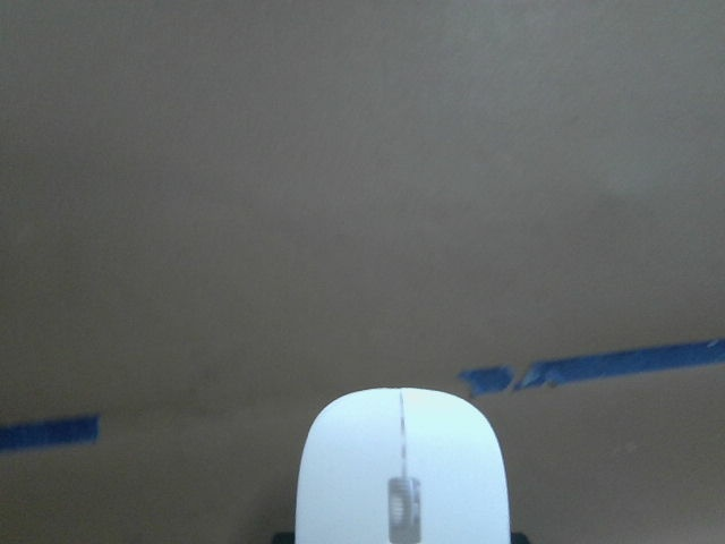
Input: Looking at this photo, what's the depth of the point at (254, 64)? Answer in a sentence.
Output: The distance between the lens and the point at (254, 64) is 218 millimeters.
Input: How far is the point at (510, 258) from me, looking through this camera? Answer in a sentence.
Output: The estimated depth of the point at (510, 258) from the camera is 218 millimeters.
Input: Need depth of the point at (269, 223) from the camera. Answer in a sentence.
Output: In this image, the depth of the point at (269, 223) is roughly 213 millimeters.
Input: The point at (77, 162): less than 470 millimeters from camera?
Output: yes
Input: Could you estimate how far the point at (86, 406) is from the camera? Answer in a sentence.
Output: Looking through the camera, the point at (86, 406) is about 203 millimeters away.
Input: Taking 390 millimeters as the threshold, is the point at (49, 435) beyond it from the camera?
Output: no
